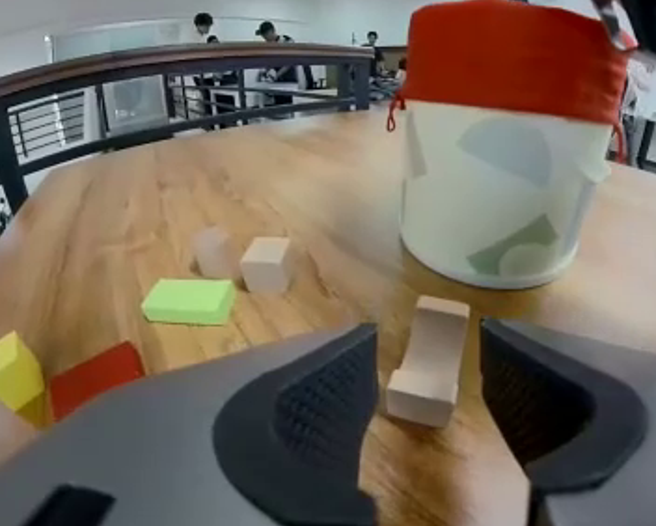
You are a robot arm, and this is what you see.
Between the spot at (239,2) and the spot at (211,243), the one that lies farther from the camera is the spot at (239,2).
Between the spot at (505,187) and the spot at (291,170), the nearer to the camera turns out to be the spot at (505,187).
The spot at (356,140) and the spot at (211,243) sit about 44 centimetres from each other.
